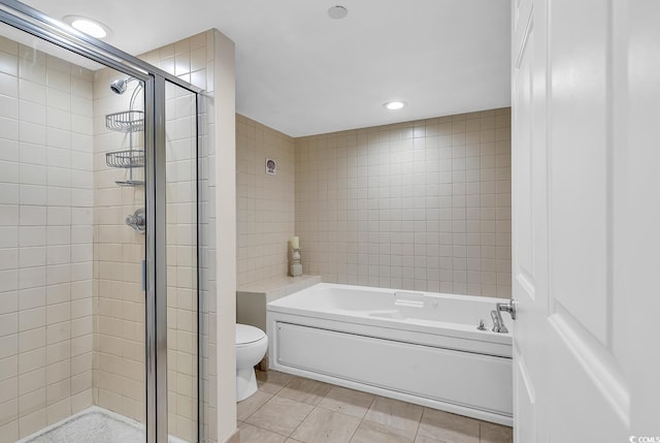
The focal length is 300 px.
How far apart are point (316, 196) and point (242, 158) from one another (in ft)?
3.50

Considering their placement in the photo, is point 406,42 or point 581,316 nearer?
point 581,316

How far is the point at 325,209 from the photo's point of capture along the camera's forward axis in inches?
145

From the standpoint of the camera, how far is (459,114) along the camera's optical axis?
302 cm

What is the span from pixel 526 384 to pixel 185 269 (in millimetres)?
1604

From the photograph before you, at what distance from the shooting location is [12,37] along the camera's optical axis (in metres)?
1.27

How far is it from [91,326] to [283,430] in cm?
131

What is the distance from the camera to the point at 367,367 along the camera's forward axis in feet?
7.68

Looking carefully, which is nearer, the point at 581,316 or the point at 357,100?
the point at 581,316

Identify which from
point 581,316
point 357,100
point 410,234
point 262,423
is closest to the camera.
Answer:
point 581,316

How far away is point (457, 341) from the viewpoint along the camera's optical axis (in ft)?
6.85

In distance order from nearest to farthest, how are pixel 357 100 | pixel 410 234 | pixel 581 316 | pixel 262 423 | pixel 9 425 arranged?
1. pixel 581 316
2. pixel 9 425
3. pixel 262 423
4. pixel 357 100
5. pixel 410 234

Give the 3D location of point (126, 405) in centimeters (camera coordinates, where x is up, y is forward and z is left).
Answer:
(-101, 166, 112)

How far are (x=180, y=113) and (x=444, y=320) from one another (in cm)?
278

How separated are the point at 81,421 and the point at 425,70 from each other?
9.85 feet

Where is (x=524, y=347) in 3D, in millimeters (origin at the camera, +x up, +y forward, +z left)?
(-358, 857, -553)

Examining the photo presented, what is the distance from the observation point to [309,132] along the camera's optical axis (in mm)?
3660

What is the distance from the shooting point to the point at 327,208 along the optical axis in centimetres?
367

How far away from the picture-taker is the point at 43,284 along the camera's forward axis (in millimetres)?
1589

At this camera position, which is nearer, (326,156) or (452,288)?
(452,288)

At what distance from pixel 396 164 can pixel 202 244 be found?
2.29 metres

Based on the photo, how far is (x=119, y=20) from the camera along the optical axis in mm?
1531

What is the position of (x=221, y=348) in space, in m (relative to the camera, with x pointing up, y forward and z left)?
(-0.70, 1.67, 0.60)
